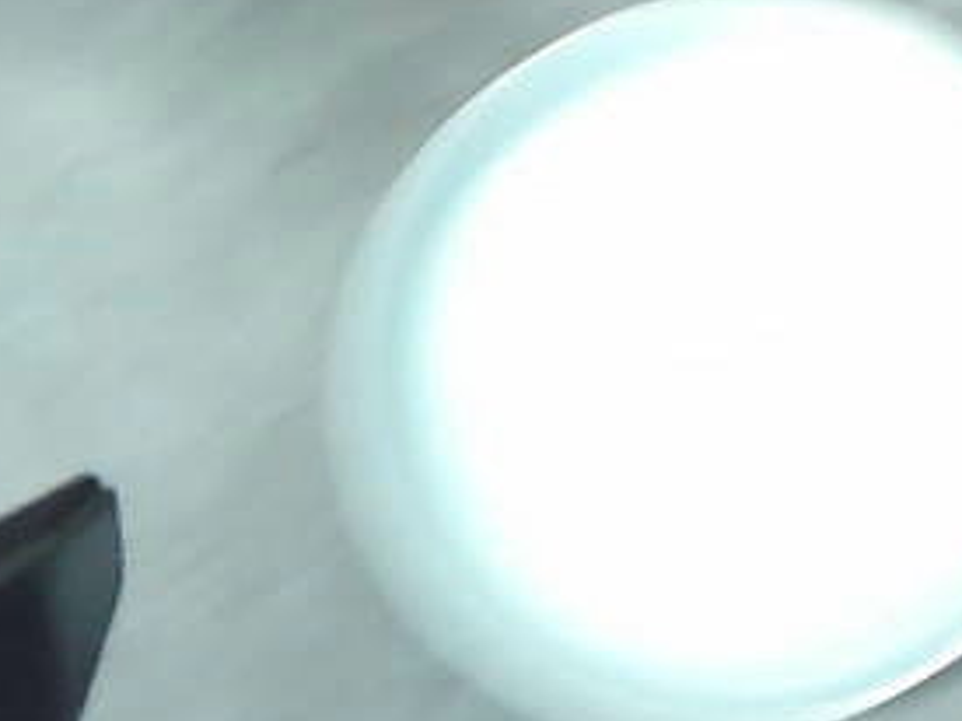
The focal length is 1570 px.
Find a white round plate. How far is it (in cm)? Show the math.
Location: (736, 355)
Opposite edges: (568, 38), (895, 692)
Apparent span = sqrt((895 - 568)^2 + (692 - 38)^2) = 731 px
True span: about 18.3 cm
Distance from the camera = focal length * true span / apparent span = 1570 * 18.3 / 731 = 39.3 cm
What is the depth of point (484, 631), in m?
0.358
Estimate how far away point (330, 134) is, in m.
0.442
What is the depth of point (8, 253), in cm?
44.8
